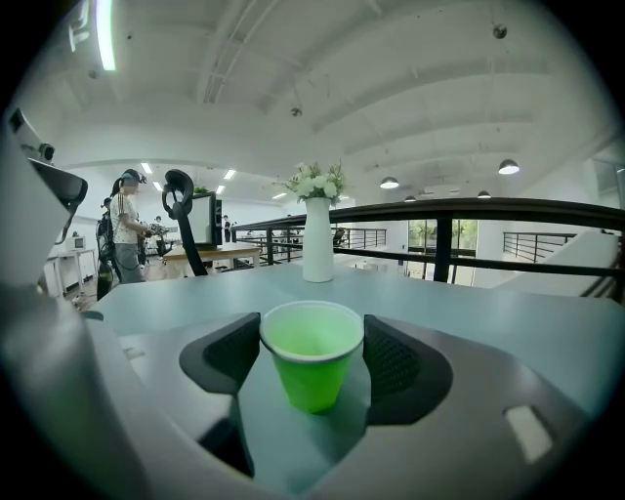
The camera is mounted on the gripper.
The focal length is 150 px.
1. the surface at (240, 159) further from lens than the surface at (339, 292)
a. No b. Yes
b
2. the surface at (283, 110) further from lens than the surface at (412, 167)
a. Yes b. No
b
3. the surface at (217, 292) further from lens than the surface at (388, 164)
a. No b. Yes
a
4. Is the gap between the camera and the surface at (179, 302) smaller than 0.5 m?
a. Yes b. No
a
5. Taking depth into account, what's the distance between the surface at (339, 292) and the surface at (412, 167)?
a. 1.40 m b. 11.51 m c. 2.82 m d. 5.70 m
d
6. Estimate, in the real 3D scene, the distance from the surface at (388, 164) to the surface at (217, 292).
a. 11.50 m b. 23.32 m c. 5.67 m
c
